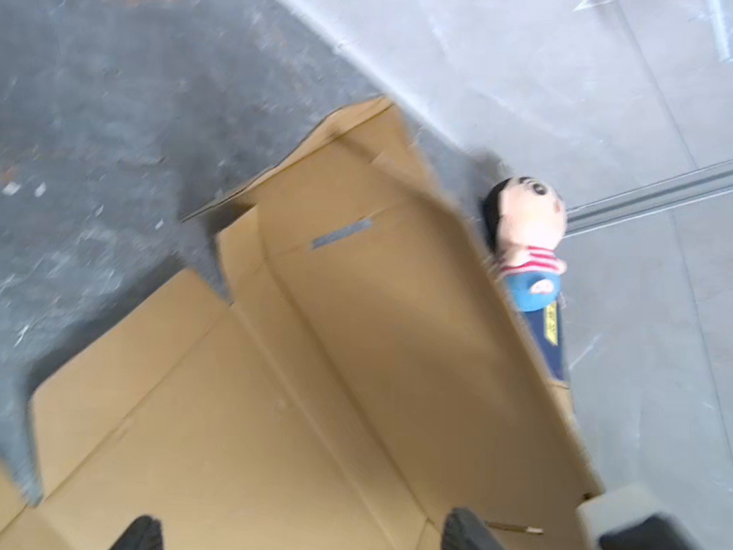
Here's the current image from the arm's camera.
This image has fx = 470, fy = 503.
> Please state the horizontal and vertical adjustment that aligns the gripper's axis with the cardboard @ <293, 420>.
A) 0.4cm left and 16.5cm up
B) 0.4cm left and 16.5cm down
B)
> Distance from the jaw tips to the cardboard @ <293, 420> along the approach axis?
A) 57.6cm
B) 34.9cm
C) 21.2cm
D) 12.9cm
C)
